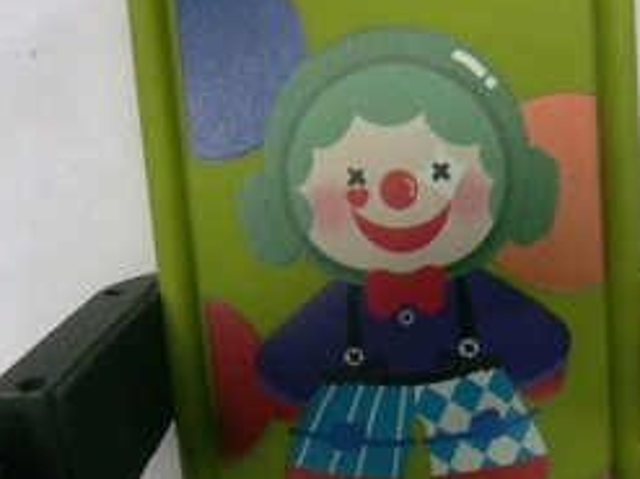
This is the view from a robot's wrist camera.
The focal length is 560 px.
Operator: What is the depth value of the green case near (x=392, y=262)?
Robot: 7.9 cm
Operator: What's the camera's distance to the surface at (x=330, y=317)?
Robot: 8.1 cm
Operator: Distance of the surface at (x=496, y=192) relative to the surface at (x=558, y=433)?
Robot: 3.7 cm
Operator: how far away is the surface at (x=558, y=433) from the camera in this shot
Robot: 8.0 cm
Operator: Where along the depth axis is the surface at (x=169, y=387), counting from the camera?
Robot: 8.5 cm
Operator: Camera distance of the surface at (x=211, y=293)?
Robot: 8.2 cm
